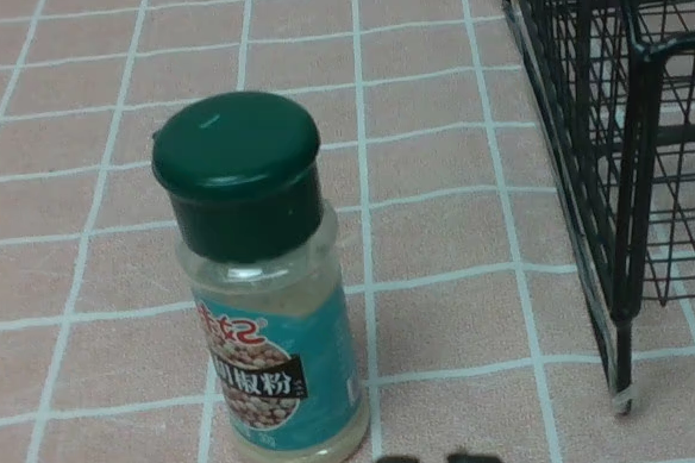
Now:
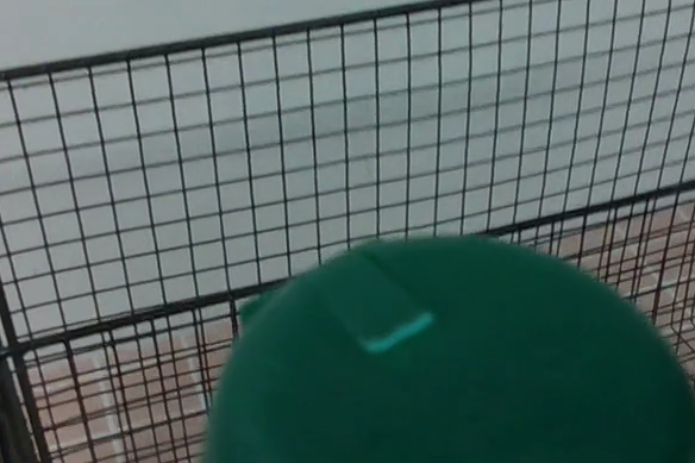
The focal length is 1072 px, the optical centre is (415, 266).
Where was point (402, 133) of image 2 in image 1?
out of view
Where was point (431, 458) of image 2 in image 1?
moved
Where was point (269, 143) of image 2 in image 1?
out of view
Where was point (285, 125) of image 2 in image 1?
out of view
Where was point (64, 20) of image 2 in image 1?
out of view
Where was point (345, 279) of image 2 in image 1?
moved
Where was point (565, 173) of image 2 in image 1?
out of view
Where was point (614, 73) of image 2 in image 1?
out of view
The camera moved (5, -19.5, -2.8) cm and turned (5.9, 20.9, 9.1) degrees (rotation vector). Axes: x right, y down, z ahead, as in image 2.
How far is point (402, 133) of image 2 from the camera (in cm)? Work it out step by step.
In image 1: out of view, so can't triangulate
Depth ≈ 56.3 cm
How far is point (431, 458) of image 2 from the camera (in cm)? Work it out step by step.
In image 1: it moved, so can't triangulate
Depth ≈ 7.5 cm
